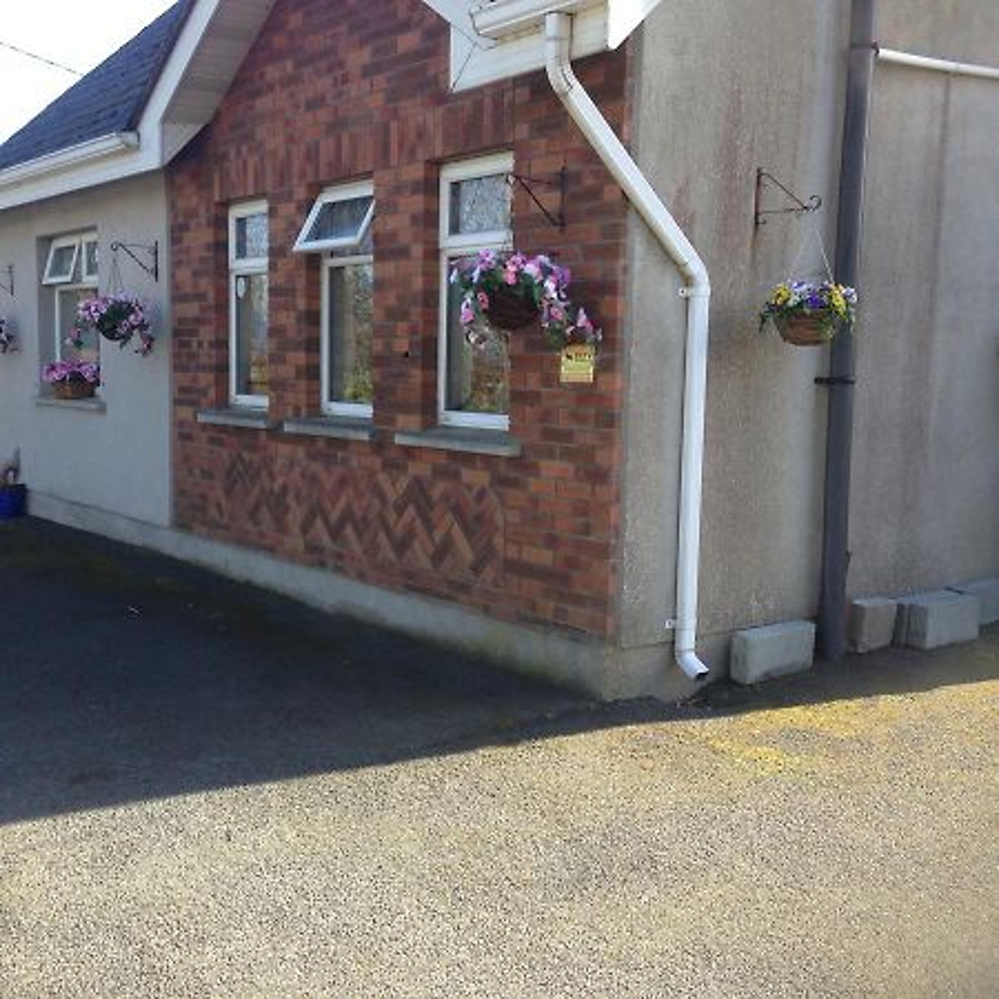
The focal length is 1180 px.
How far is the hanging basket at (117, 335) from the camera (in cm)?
942.6
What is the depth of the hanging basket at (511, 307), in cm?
572.3
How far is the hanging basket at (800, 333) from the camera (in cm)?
583.2
